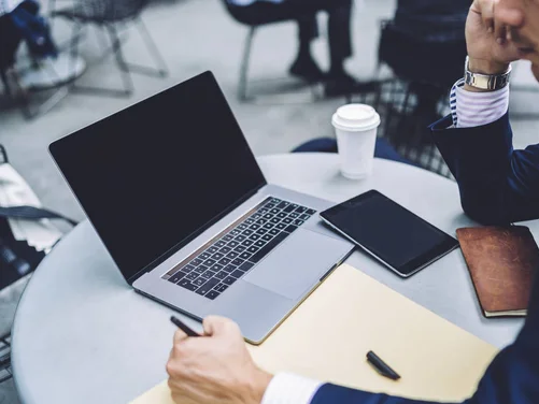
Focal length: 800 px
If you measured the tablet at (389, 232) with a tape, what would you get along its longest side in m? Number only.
0.19
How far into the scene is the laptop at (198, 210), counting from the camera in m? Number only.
1.28
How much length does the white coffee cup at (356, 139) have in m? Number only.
0.13
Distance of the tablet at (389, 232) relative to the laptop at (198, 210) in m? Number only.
0.31
